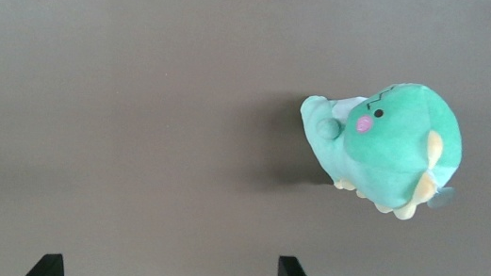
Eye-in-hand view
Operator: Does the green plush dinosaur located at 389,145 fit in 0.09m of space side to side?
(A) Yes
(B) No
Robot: (B) No
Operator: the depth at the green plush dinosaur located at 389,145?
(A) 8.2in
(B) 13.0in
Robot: (B) 13.0in
